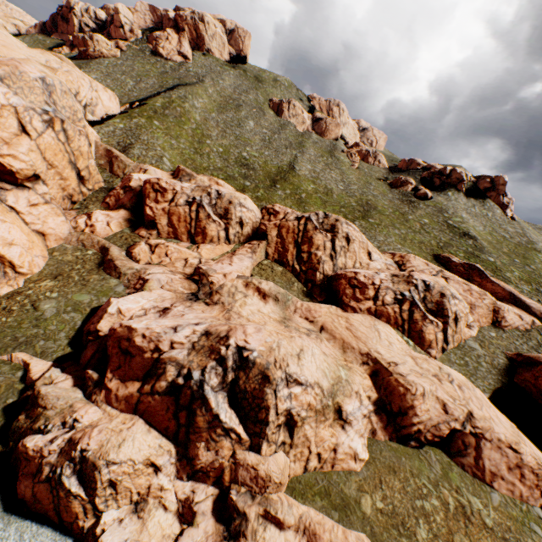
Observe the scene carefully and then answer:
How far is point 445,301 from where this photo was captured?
107 feet

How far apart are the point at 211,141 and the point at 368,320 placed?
56.7 meters

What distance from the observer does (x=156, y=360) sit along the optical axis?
19125 mm

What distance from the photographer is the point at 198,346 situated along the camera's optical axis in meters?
19.8

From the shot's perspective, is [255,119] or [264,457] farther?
[255,119]

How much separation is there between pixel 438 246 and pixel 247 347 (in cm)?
4995

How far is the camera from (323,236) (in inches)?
1528

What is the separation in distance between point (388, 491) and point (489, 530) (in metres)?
7.17

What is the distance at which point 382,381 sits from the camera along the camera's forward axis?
24.2 metres

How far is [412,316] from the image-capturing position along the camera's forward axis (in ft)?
103

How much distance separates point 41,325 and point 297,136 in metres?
76.7

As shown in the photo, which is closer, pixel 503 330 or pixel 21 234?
pixel 21 234

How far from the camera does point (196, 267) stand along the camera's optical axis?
31.5 m

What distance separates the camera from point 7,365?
821 inches

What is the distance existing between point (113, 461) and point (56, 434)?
13.9ft

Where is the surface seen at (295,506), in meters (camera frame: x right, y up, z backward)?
(1.50, -14.17, -16.28)

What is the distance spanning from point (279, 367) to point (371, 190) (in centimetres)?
6226

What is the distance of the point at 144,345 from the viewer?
19.8 metres

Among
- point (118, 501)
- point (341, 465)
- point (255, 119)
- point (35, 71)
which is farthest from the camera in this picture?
point (255, 119)

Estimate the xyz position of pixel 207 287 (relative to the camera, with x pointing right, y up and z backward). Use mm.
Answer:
(-6923, -1812, -29734)

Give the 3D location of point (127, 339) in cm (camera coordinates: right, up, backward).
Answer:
(-1058, -502, -1997)

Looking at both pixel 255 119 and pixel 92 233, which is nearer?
pixel 92 233

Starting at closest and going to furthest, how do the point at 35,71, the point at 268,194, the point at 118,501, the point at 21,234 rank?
the point at 118,501 < the point at 21,234 < the point at 35,71 < the point at 268,194
